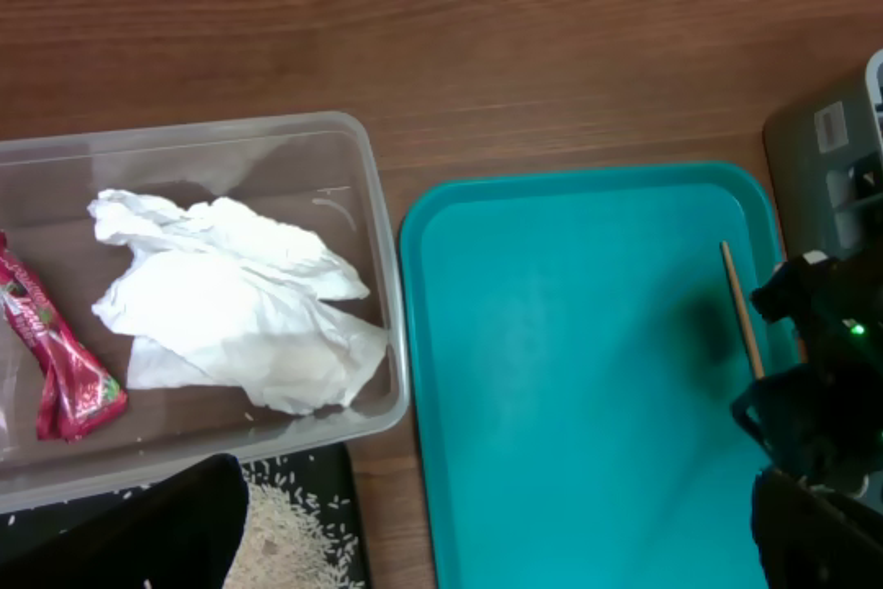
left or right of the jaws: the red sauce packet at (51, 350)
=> left
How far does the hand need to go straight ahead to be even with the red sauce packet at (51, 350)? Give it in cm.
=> about 20.6cm
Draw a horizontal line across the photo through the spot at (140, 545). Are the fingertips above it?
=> yes
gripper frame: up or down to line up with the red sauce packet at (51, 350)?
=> down
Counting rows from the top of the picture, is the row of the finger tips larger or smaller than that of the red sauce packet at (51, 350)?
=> larger
